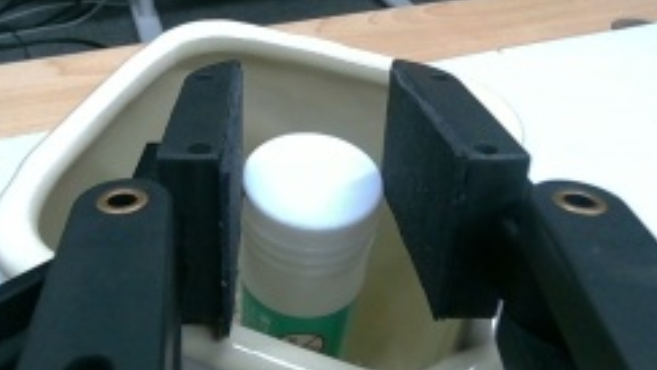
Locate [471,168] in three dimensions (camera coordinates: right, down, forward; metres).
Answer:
(0.018, -0.002, 0.078)

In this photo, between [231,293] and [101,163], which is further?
[101,163]

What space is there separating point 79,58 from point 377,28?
0.653 ft

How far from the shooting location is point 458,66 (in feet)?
1.125

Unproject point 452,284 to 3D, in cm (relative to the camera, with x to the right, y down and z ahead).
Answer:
(1.7, 1.4, 8.6)

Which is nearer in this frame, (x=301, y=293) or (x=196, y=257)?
(x=196, y=257)

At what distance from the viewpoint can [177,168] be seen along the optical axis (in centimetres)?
7.5

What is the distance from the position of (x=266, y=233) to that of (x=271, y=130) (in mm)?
54

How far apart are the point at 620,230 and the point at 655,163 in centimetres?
25.5

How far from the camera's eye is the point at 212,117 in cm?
8.5

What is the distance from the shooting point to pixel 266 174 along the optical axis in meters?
0.098

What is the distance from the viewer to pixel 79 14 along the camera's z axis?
1675mm

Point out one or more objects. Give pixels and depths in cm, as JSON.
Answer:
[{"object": "cream cup", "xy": [106, 103], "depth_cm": 11.5}, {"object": "small white-capped tube", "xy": [312, 220], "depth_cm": 9.3}]

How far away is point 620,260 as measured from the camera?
67 millimetres

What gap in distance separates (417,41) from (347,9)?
56.85 inches

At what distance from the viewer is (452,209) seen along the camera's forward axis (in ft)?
0.267

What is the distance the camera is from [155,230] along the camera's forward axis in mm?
66

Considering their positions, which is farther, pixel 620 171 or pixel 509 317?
pixel 620 171
